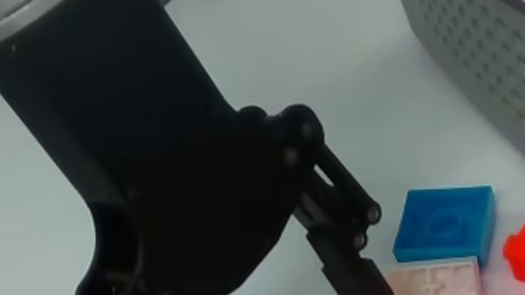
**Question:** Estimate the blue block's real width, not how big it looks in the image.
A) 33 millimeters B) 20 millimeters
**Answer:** A) 33 millimeters

